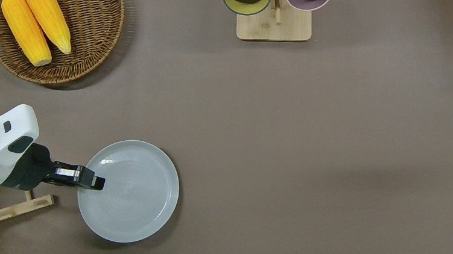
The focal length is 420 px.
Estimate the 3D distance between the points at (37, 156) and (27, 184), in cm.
4.4
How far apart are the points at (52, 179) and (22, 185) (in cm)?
4.9
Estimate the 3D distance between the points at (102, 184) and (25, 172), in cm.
15.5
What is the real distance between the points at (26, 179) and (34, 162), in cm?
2.7
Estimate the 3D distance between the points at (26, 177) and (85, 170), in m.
0.086
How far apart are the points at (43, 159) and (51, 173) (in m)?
0.027
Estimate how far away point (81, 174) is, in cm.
68.4
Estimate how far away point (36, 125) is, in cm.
61.1
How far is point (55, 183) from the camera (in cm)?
68.6
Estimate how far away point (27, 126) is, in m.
0.601
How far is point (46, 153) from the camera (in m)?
0.666
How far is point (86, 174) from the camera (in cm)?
70.0
